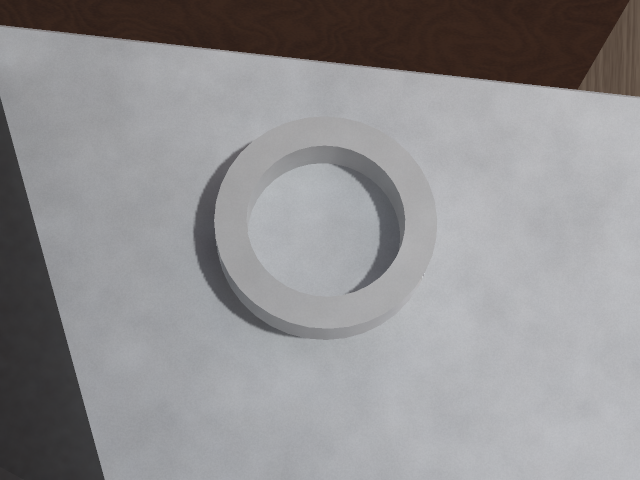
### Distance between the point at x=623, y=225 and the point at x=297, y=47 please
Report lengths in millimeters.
That's roughly 535 millimetres.

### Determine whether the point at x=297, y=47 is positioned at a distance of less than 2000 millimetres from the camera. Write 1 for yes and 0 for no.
1

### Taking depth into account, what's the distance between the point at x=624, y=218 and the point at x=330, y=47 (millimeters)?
approx 518 millimetres

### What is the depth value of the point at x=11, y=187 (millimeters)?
536 millimetres.

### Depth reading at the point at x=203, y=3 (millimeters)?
Close to 1022 millimetres.

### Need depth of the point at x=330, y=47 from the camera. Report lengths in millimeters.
Depth: 1075 millimetres.

